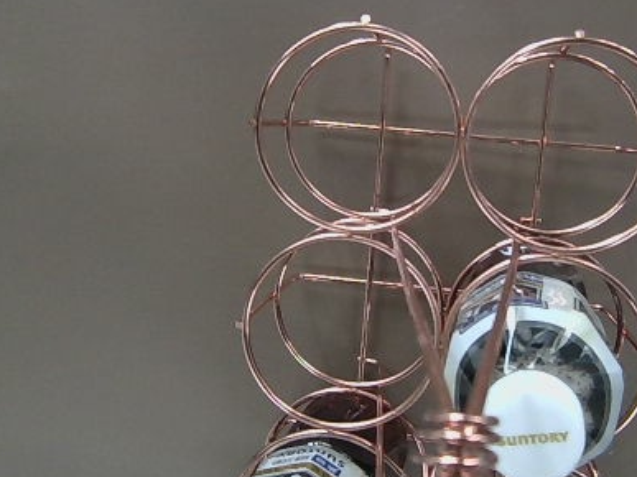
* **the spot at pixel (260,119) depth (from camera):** 44.0 cm.
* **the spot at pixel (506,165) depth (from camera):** 42.5 cm.
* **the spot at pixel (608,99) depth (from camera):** 41.3 cm.
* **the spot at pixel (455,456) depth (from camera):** 23.7 cm.
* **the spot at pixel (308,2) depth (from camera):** 43.1 cm.
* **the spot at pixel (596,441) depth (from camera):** 25.9 cm.
